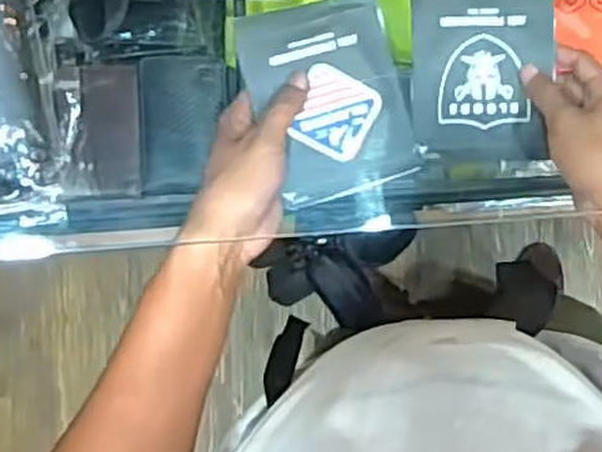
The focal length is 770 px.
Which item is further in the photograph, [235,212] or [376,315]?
[376,315]

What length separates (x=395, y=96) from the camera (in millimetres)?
582

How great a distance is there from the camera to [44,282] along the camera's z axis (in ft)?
5.070

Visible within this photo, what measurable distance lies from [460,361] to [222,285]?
0.173m

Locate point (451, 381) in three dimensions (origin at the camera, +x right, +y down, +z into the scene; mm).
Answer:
(84, 86, 427)

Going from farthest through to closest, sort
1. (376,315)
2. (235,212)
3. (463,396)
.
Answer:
(376,315) > (235,212) > (463,396)

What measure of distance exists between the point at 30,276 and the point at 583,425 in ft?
4.274

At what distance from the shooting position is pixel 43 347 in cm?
155.7

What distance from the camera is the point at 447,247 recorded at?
1463mm

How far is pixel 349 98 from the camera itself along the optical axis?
1.890ft

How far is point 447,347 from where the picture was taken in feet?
1.541

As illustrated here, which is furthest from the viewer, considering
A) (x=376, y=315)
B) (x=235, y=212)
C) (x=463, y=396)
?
(x=376, y=315)

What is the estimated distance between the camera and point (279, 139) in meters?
0.537

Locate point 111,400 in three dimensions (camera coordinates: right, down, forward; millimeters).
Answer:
(-110, 104, 508)

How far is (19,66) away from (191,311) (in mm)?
222

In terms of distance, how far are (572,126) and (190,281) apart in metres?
0.278

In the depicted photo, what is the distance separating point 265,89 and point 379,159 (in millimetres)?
101

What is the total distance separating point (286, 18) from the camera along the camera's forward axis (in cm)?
56.2

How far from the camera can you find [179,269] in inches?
20.54

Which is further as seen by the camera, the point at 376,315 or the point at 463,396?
the point at 376,315

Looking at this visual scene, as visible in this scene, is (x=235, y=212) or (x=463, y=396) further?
(x=235, y=212)

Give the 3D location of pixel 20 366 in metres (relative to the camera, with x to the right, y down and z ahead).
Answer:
(-0.497, 0.251, 1.560)

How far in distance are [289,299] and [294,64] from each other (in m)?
0.477
